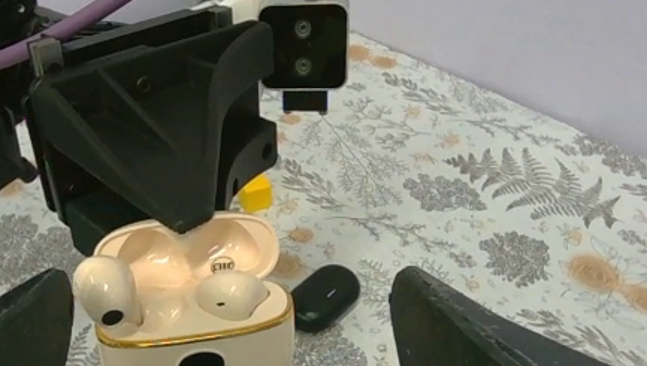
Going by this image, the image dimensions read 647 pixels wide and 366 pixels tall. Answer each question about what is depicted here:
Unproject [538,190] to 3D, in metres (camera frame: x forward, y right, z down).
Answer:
(0.631, 0.196, 0.008)

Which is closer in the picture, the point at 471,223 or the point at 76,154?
the point at 76,154

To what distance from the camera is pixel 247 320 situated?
16.9 centimetres

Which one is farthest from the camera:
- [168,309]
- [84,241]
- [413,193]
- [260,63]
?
[413,193]

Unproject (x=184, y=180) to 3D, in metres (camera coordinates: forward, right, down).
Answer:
(0.190, -0.042, -0.001)

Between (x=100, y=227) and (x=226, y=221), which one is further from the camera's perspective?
(x=100, y=227)

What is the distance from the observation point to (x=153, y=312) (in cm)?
17.0

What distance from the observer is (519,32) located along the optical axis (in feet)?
2.319

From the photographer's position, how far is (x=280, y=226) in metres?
0.569

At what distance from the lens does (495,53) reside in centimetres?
73.5

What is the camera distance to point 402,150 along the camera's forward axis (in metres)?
0.663

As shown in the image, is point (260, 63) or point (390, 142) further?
point (390, 142)

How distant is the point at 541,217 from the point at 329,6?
1.240ft

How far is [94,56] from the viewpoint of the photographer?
23.4 cm

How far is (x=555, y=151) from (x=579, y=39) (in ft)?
0.363

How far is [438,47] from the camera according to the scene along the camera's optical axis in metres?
0.778

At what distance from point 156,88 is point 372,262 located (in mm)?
342

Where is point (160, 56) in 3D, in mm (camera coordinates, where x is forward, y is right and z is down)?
(235, -61, -47)

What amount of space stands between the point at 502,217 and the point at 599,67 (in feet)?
0.634

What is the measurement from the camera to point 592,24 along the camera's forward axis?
2.152 ft

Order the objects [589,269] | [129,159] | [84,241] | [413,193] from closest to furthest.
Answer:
[129,159], [84,241], [589,269], [413,193]

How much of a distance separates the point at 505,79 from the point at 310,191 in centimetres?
27.9

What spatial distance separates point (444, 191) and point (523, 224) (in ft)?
0.242
